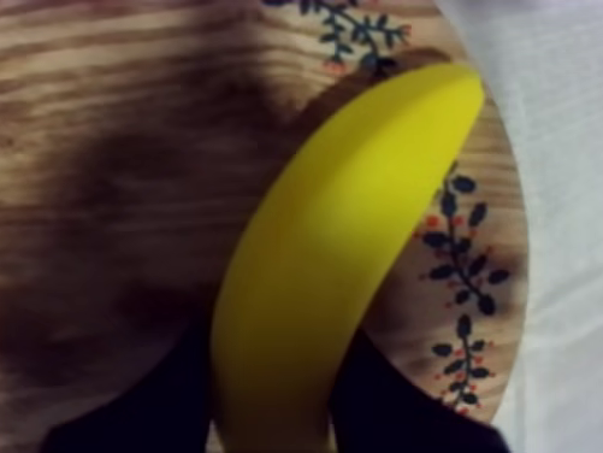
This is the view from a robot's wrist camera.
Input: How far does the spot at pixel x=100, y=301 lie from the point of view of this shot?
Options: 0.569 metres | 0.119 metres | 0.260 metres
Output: 0.119 metres
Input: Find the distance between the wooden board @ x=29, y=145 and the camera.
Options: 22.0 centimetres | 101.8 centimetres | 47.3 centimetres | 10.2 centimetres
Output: 10.2 centimetres
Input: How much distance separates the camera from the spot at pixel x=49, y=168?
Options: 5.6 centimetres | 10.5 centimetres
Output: 10.5 centimetres
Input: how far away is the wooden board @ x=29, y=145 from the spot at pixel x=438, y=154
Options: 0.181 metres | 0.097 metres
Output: 0.097 metres
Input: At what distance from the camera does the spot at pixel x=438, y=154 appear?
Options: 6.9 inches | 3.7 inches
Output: 3.7 inches
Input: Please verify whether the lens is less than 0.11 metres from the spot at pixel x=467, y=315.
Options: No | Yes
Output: No
